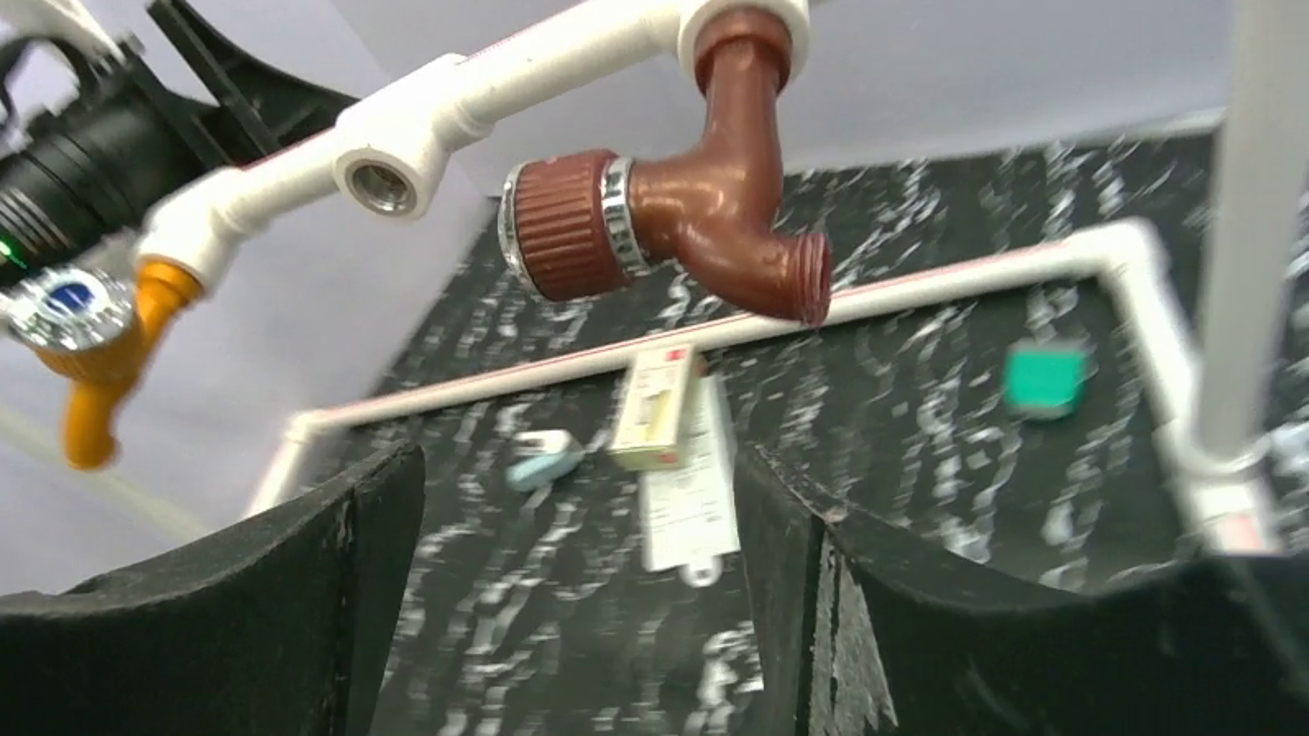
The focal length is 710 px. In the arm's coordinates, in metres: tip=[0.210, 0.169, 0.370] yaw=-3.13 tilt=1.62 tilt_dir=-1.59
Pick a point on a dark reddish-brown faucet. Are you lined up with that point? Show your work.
Dark reddish-brown faucet: at (605, 216)
Going straight down, the gripper lands: below the image
Offset right in the image ≈ 0.018 m
Offset up in the image ≈ 0.053 m
Image right, in the arm's axes = (cos(yaw), sin(yaw)) = (cos(-3.13), sin(-3.13)) = (-1.000, -0.012)
Image up, in the arm's axes = (-sin(yaw), cos(yaw)) = (0.012, -1.000)
Move = offset right * image right + offset up * image up = 0.018 * (-1.000, -0.012) + 0.053 * (0.012, -1.000) = (-0.017, -0.053) m
Target = tip + move = (0.210, 0.169) + (-0.017, -0.053) = (0.193, 0.116) m
Distance to move = sqrt((-0.017)^2 + (-0.053)^2) = 0.056 m
Lined up (within 0.02 m)? 0.056 >= 0.02, so no
